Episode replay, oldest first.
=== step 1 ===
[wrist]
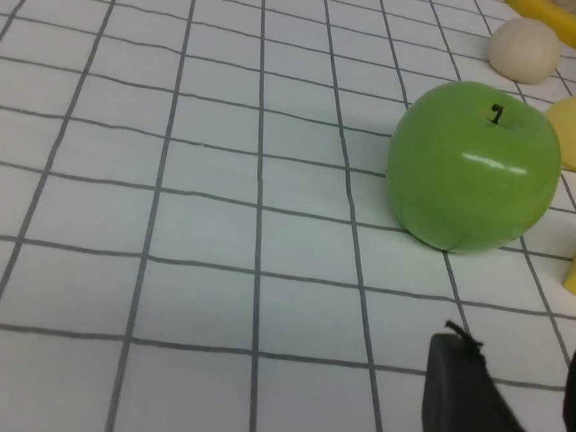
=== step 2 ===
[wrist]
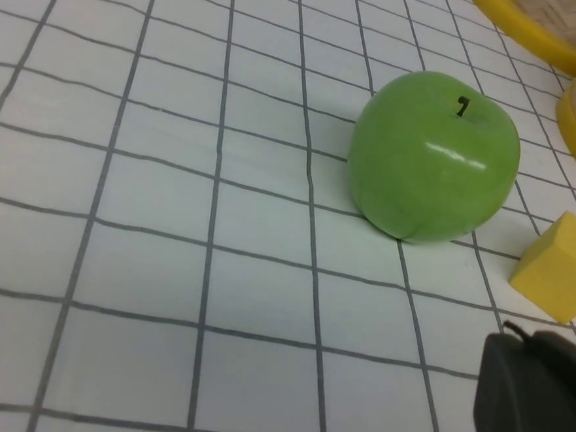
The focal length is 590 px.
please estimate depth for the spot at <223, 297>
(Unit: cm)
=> 22 centimeters
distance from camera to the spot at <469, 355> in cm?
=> 25 centimeters
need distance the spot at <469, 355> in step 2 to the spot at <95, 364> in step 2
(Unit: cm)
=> 16 centimeters
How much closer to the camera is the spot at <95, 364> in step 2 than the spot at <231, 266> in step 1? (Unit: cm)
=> 6 centimeters
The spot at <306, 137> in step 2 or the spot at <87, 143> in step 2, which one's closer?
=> the spot at <87, 143> in step 2
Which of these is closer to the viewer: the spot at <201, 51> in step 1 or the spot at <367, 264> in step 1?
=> the spot at <367, 264> in step 1
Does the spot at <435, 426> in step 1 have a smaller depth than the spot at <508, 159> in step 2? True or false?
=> true
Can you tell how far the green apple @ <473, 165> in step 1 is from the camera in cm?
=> 24 centimeters
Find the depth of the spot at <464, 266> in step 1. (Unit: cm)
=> 28 centimeters
